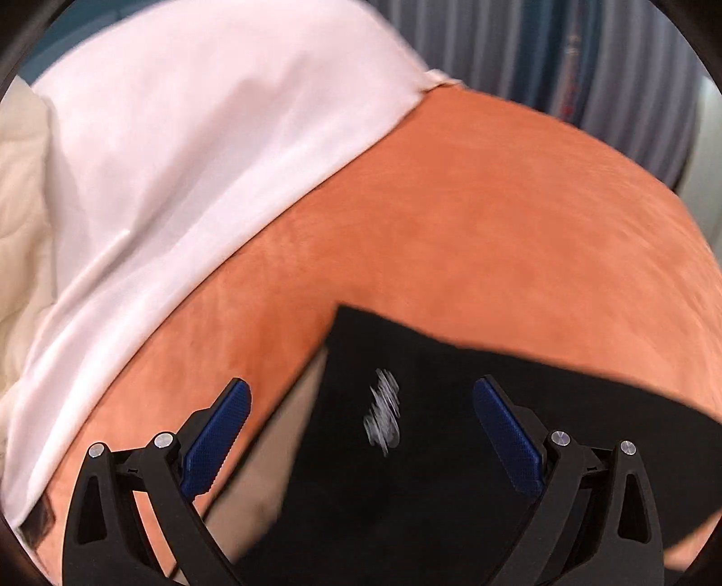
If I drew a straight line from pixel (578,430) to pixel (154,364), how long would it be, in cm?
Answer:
Approx. 35.0 cm
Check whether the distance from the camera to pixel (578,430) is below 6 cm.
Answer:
Nope
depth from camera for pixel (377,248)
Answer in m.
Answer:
Approx. 0.272 m
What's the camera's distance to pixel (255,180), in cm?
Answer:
Approx. 30.9 cm
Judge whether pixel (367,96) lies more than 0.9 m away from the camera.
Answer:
Nope
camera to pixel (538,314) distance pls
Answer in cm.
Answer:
Approx. 22.5 cm
